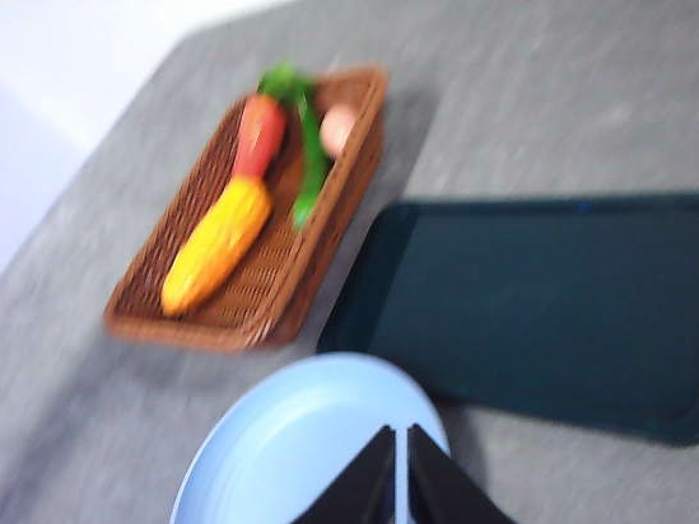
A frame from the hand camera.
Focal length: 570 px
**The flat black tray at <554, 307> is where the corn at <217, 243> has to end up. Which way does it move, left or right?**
Right

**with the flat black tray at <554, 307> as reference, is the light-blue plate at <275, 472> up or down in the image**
Down

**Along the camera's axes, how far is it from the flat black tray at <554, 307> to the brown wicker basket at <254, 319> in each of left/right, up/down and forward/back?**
Left: 19.4 cm / down: 0.9 cm / forward: 3.6 cm

